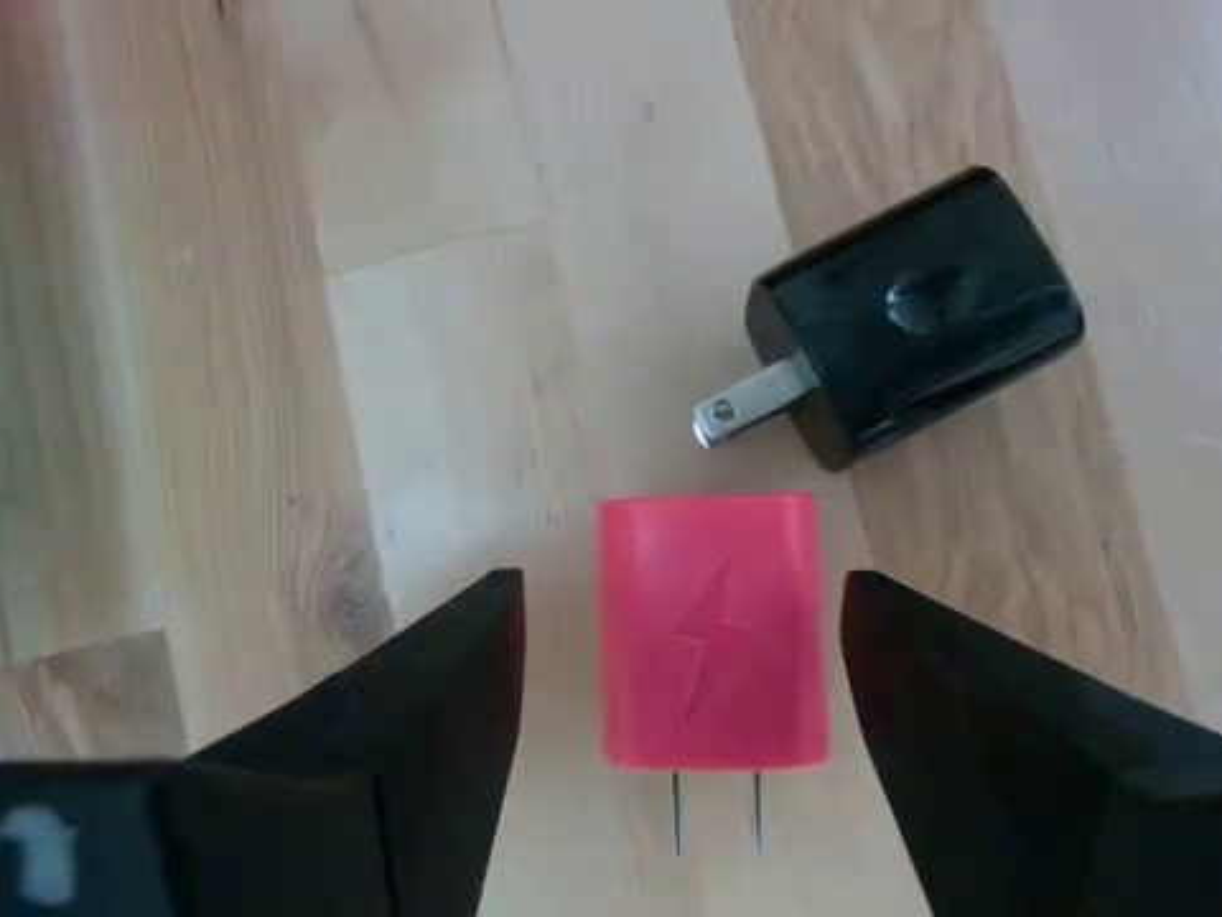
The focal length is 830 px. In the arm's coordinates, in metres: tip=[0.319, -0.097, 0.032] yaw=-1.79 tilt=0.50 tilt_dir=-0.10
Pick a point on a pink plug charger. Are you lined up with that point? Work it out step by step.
Pink plug charger: pixel (716, 632)
Where the gripper would land: (690, 611)
Offset right in the picture ~ 0.004 m
Offset up in the picture ~ -0.003 m
Picture right, in the arm's axes = (cos(yaw), sin(yaw)) = (cos(-1.79), sin(-1.79)) = (-0.217, -0.976)
Picture up, in the arm's axes = (-sin(yaw), cos(yaw)) = (0.976, -0.217)
Move = offset right * picture right + offset up * picture up = 0.004 * (-0.217, -0.976) + (-0.003) * (0.976, -0.217) = (-0.004, -0.003) m
New position = tip + move = (0.319, -0.097) + (-0.004, -0.003) = (0.315, -0.100) m
Distance to move = sqrt((-0.004)**2 + (-0.003)**2) = 0.005 m
Lined up (within 0.02 m)? 0.005 < 0.02, so yes
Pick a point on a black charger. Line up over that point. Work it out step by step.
Black charger: pixel (912, 312)
Where the gripper would land: (690, 611)
Offset right in the picture ~ 0.032 m
Offset up in the picture ~ 0.042 m
Picture right, in the arm's axes = (cos(yaw), sin(yaw)) = (cos(-1.79), sin(-1.79)) = (-0.217, -0.976)
Picture up, in the arm's axes = (-sin(yaw), cos(yaw)) = (0.976, -0.217)
Move = offset right * picture right + offset up * picture up = 0.032 * (-0.217, -0.976) + 0.042 * (0.976, -0.217) = (0.034, -0.040) m
New position = tip + move = (0.319, -0.097) + (0.034, -0.040) = (0.353, -0.137) m
Distance to move = sqrt(0.034**2 + (-0.040)**2) = 0.052 m
Lined up before moving (within 0.02 m)? 0.052 >= 0.02, so no
